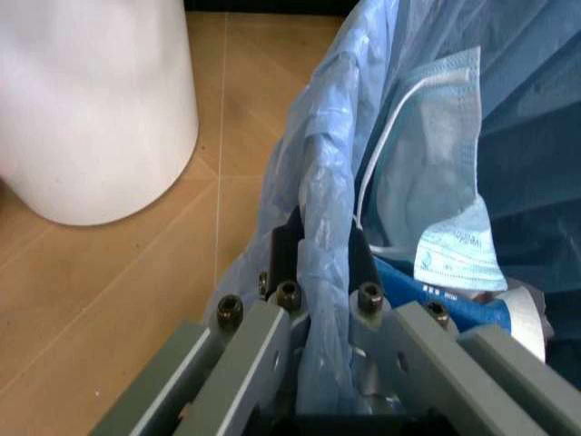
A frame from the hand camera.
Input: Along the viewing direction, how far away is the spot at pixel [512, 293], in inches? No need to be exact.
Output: It's about 6 in away.
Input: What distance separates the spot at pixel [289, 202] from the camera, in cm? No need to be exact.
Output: I'd say 14 cm.
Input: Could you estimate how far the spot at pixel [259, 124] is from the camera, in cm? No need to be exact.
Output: The camera is 64 cm from the spot at pixel [259, 124].
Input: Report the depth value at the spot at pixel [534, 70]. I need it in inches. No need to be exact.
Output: 7 in from the camera.
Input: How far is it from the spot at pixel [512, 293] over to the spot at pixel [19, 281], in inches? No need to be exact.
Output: Roughly 24 in.
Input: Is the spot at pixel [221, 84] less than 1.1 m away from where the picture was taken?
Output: yes
